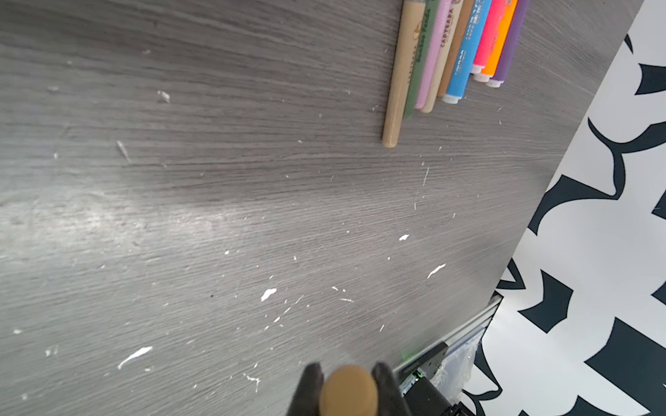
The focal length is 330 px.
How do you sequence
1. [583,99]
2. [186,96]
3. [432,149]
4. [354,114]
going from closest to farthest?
[186,96], [354,114], [432,149], [583,99]

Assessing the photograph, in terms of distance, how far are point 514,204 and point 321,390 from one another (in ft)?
1.529

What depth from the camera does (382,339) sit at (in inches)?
14.76

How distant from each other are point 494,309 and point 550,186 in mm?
252

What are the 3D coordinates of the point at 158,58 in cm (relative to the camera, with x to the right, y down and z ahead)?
(-6.3, -5.1, 12.0)

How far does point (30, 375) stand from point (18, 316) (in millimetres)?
31

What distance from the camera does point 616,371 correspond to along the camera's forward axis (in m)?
0.539

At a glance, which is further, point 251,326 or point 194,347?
point 251,326

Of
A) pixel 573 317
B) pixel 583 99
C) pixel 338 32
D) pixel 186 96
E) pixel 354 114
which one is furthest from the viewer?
pixel 573 317

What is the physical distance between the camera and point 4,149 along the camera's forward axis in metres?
0.106

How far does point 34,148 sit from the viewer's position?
0.111 meters

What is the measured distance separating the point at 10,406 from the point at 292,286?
141 millimetres

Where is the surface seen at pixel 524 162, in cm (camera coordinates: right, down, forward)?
(24.2, -5.4, 41.3)

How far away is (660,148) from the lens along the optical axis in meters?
0.473

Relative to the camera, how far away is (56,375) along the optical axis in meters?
0.153

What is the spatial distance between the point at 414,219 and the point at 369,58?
6.05 inches

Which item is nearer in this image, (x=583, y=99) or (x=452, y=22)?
(x=452, y=22)

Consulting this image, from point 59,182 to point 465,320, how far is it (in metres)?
0.596

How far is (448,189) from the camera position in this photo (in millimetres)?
313

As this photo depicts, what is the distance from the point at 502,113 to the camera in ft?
1.023

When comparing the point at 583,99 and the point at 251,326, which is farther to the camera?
the point at 583,99

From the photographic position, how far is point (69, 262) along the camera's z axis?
5.28 inches

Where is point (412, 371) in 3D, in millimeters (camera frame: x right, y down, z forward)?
(112, 214, 470)
